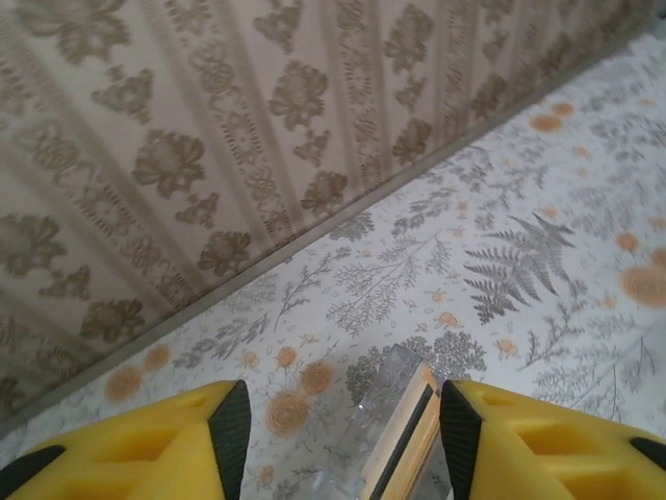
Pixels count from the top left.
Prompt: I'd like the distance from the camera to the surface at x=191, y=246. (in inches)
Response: It's roughly 17.4 inches from the lens.

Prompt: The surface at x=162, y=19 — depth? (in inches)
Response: 11.8 inches or so.

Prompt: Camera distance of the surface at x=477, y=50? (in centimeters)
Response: That's 50.4 centimeters.

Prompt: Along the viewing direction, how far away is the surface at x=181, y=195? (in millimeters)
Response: It's about 397 millimeters away.

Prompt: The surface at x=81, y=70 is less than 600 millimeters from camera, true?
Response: Yes

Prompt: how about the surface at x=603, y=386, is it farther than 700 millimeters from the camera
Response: No

